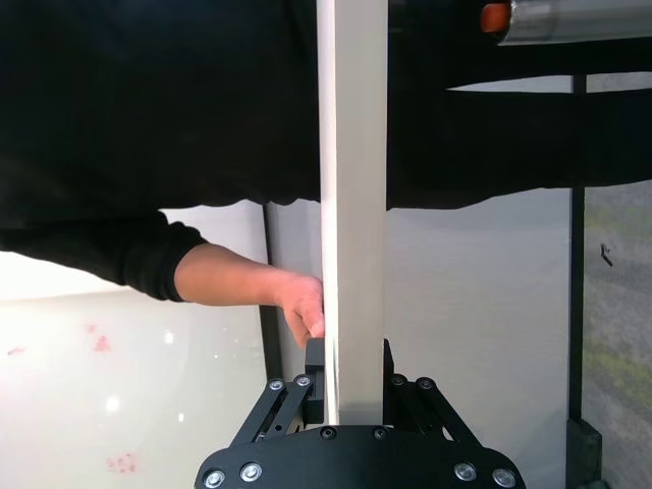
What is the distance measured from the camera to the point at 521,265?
1296 millimetres

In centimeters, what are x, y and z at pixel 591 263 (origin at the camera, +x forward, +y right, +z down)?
(123.9, 84.4, 4.6)

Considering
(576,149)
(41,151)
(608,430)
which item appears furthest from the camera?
(608,430)

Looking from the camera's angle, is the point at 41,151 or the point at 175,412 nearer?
the point at 41,151

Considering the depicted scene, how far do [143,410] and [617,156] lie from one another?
1435 millimetres

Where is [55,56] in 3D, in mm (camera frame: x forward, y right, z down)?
(429, -288, -208)

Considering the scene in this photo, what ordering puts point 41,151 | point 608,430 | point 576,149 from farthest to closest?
point 608,430, point 576,149, point 41,151

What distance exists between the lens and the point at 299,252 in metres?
1.258

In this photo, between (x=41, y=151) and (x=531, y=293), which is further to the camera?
(x=531, y=293)

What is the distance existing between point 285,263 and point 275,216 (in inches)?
5.92

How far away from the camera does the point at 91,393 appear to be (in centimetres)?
129.2

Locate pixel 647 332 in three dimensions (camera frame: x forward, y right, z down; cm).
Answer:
(104.6, 86.1, 22.2)

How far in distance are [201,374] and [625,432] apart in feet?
4.249

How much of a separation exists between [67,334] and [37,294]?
154 millimetres

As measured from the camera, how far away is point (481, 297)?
1.306m

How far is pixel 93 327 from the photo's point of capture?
4.140 feet

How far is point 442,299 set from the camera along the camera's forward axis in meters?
1.300

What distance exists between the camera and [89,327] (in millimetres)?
1261

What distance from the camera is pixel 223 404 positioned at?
4.349ft

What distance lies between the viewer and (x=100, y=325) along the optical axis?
1.263m

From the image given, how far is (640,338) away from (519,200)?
50.0 cm

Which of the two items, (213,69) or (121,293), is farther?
(121,293)

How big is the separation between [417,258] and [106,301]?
3.256 feet
